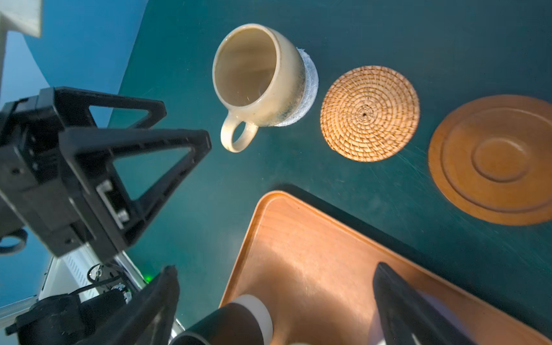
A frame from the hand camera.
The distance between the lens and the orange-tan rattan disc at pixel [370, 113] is 25.1 cm.
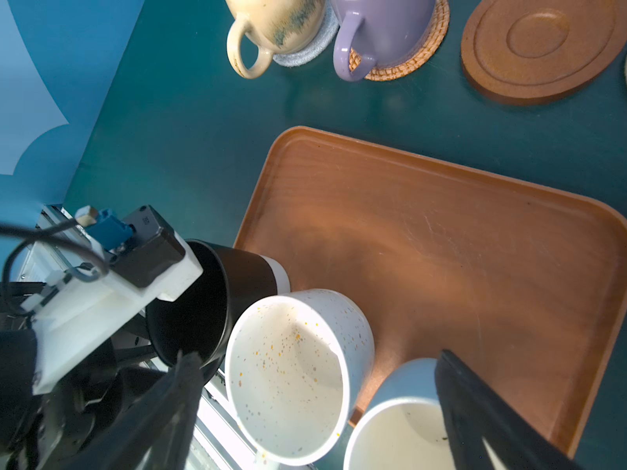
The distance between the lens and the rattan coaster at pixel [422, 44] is 24.5 cm.
